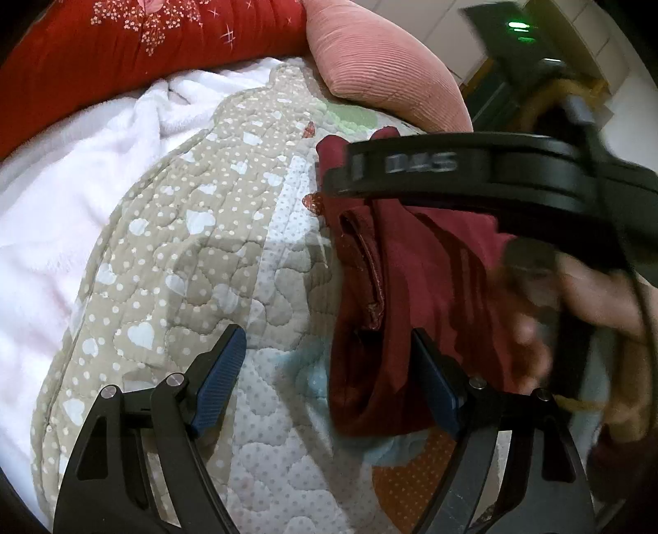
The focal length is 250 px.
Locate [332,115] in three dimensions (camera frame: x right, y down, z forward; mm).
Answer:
(9, -182, 261)

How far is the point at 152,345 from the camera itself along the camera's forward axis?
0.283ft

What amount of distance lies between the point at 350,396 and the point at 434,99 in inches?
17.62

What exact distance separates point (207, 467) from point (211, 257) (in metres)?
0.102

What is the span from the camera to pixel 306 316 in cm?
13.1

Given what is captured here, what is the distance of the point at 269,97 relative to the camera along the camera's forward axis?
0.755 ft

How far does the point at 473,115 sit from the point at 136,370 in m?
3.684

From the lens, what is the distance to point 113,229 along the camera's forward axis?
3.72 inches

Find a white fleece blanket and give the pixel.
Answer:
(62,206)

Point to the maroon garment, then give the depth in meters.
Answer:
(411, 288), 0.117 meters

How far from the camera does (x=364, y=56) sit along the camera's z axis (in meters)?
0.254

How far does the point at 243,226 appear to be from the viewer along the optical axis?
141 mm

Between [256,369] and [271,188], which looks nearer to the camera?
[256,369]

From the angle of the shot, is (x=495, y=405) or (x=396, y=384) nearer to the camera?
(x=495, y=405)

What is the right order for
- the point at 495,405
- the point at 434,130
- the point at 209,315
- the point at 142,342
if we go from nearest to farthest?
the point at 495,405, the point at 142,342, the point at 209,315, the point at 434,130

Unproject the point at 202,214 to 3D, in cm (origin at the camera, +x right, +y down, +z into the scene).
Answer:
(-7.0, -3.0, 12.9)

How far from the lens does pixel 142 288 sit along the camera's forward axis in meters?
0.095

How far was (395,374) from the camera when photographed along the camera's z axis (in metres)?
0.093

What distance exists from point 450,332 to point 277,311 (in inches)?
3.51
